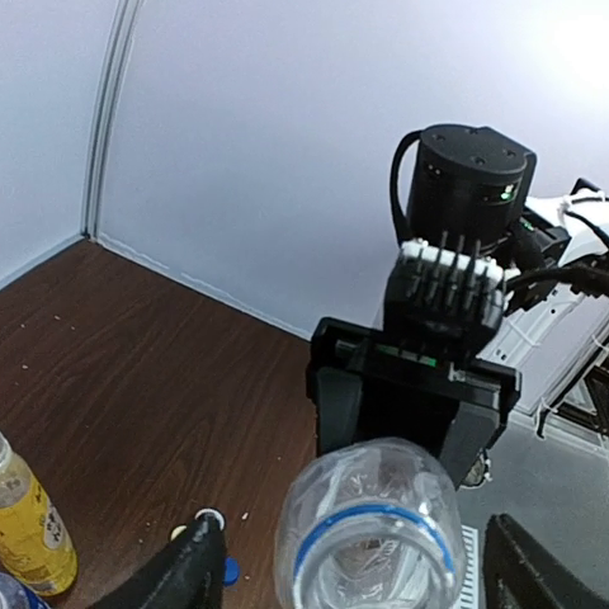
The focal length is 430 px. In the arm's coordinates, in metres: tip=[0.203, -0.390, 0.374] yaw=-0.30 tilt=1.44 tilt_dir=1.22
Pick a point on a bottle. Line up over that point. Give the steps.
Bottle: pixel (22, 523)
Where the gripper would land: (354, 539)
Offset right in the picture ≈ -0.167 m
Offset up in the picture ≈ 0.049 m
Picture right, in the arm's axes = (cos(yaw), sin(yaw)) = (cos(-0.30), sin(-0.30)) = (0.955, -0.296)
Picture up, in the arm's axes = (-sin(yaw), cos(yaw)) = (0.296, 0.955)
Move = offset right × picture right + offset up × picture up = -0.167 × (0.955, -0.296) + 0.049 × (0.296, 0.955) = (-0.145, 0.096) m
Goal = tip + move = (0.203, -0.390) + (-0.145, 0.096) = (0.058, -0.294) m
Length of the move = √((-0.145)² + 0.096²) = 0.174 m
Lined up to begin with (within 0.02 m)? 0.174 ≥ 0.02, so no
